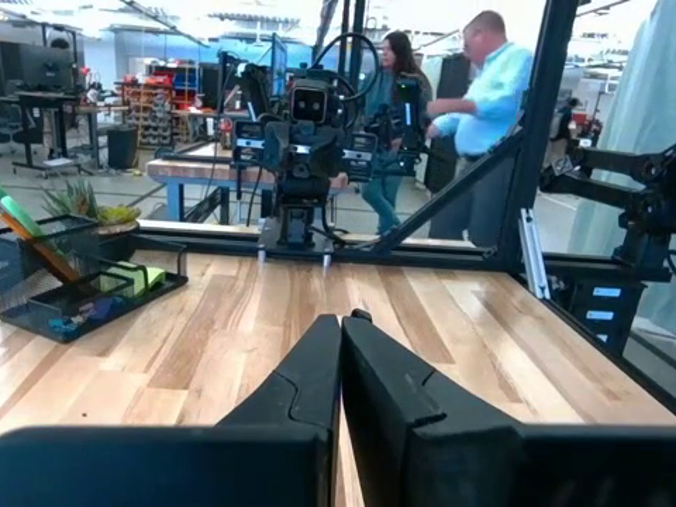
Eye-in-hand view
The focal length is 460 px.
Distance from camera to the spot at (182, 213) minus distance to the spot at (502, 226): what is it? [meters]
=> Behind the spot at (502, 226), at a greater camera distance, sits the spot at (182, 213), by 1.01 meters.
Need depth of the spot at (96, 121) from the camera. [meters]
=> From the lens, the spot at (96, 121) is about 4.50 meters away.
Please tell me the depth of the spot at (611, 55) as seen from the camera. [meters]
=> The camera sees the spot at (611, 55) at a depth of 3.99 meters.
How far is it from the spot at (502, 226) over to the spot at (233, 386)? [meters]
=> The actual distance between the spot at (502, 226) and the spot at (233, 386) is close to 0.54 meters.
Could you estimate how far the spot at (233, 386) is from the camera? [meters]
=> Along the camera's viewing axis, the spot at (233, 386) is 0.40 meters out.
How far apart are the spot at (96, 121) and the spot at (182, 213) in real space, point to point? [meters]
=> The distance separating the spot at (96, 121) and the spot at (182, 213) is roughly 3.49 meters.
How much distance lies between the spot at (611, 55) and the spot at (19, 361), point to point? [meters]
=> The Euclidean distance from the spot at (611, 55) to the spot at (19, 361) measures 4.76 meters.
